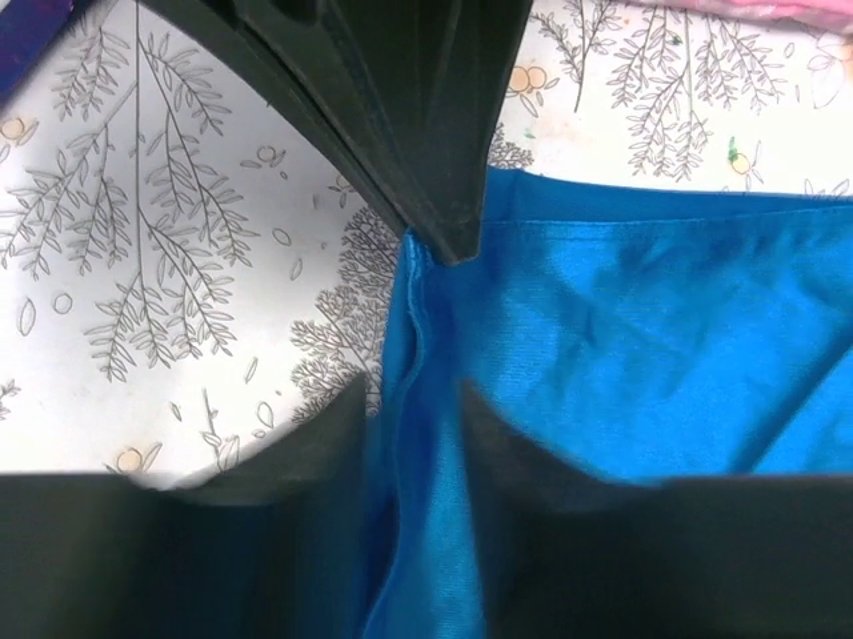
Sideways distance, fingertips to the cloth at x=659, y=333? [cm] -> 8.7 cm to the right
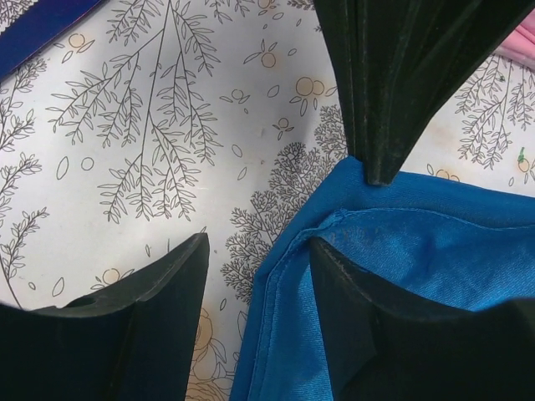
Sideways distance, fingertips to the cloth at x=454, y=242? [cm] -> 11.4 cm to the right
